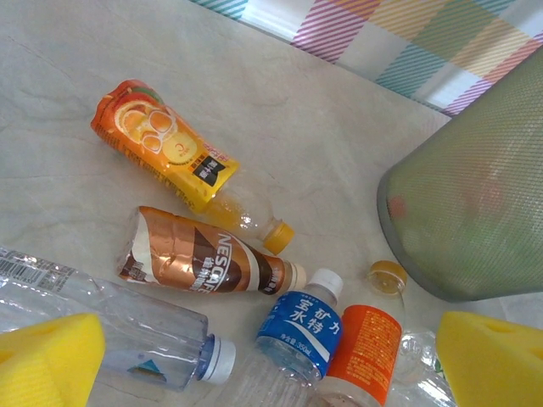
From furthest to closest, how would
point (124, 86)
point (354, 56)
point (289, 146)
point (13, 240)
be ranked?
point (354, 56)
point (289, 146)
point (124, 86)
point (13, 240)

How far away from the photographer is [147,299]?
236 millimetres

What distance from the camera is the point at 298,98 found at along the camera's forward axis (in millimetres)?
472

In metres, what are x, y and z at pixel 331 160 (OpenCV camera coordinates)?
(0.087, -0.059, 0.446)

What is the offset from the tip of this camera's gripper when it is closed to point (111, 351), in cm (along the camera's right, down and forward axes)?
(-10.1, 5.9, 12.0)

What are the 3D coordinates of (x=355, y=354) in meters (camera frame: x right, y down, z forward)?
(0.074, 0.125, 0.276)

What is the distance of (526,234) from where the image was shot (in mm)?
299

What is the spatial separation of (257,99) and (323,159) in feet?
0.385

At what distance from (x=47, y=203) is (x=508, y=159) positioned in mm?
402

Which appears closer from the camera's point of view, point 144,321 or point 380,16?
point 144,321

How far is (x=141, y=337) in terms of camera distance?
0.218 m

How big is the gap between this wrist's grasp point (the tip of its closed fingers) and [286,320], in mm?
180

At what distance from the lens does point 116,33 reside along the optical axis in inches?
15.04

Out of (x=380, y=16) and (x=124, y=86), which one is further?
(x=380, y=16)

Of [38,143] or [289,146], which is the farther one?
[289,146]

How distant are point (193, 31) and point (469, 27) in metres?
0.421

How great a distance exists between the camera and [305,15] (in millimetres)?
490

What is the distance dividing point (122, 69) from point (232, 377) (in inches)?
13.13

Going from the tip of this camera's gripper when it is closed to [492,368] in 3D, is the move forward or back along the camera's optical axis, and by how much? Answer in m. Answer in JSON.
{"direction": "back", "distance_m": 0.021}

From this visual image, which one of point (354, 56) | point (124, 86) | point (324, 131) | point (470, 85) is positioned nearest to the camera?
point (124, 86)

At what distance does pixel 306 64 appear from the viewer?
0.516 metres

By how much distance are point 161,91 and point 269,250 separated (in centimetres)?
21.7

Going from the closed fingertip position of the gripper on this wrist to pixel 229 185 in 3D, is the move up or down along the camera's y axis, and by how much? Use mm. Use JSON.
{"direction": "up", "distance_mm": 52}

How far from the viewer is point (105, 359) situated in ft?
0.704

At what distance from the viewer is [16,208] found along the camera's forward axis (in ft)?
0.861

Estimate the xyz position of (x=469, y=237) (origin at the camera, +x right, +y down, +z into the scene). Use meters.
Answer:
(0.209, 0.034, 0.340)

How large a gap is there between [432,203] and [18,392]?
38.7 centimetres
